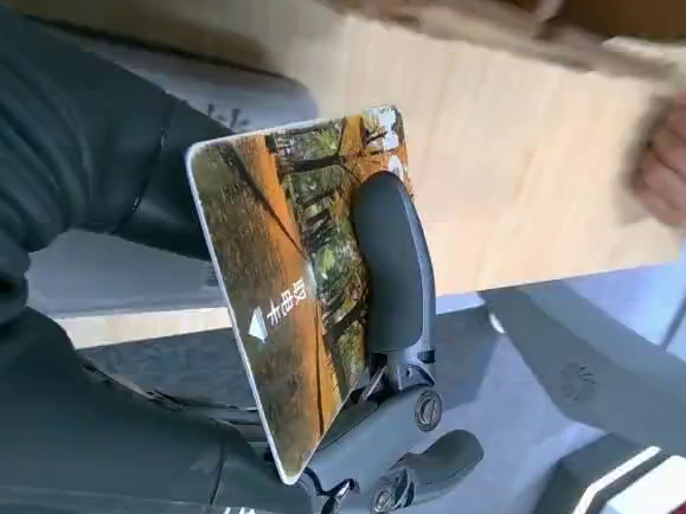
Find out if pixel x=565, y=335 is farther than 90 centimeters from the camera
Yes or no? Yes.
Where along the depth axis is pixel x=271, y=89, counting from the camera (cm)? 19.8 centimeters.
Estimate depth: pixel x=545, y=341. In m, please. 1.205 meters.
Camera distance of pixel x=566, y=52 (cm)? 10.0 centimeters.
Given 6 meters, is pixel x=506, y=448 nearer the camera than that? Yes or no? Yes.
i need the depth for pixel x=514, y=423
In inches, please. 92.4 inches.
